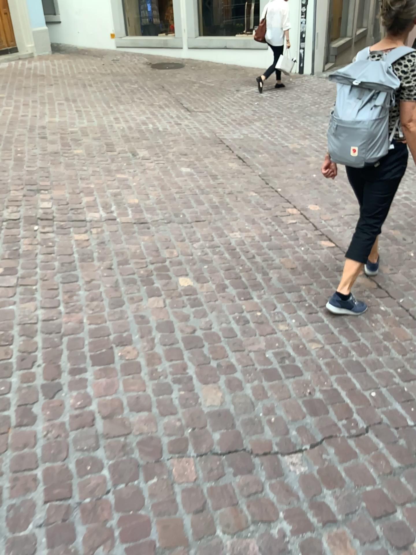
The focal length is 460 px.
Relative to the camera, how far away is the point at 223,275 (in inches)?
111

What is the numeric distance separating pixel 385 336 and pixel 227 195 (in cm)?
194

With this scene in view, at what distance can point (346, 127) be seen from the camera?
7.15 feet

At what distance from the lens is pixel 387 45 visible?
2.23m

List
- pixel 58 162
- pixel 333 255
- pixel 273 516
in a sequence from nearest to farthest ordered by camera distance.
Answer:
pixel 273 516 → pixel 333 255 → pixel 58 162

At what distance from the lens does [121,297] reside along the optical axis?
8.27 ft

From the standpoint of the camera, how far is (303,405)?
77.2 inches

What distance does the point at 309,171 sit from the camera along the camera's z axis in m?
4.59

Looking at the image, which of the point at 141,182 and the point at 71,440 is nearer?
the point at 71,440

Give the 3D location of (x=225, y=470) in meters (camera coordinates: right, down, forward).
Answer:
(0.07, 0.71, 1.65)

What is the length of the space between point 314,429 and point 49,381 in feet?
3.63

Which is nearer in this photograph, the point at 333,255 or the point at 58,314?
the point at 58,314

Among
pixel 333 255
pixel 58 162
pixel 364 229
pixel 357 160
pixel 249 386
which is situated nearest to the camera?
pixel 249 386

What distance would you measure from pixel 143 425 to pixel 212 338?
63cm

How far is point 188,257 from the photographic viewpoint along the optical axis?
2.95m

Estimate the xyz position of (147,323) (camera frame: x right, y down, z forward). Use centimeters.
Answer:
(-30, 26, 235)

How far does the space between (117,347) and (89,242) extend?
1.05 metres

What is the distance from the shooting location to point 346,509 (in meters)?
1.56

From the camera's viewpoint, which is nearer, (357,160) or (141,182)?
(357,160)

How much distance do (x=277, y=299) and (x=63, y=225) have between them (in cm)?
157

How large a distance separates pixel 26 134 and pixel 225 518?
4.58 meters

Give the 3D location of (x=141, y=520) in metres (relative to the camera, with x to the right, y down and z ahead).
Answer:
(-0.21, 0.79, 1.47)

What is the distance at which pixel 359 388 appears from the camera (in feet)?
6.80
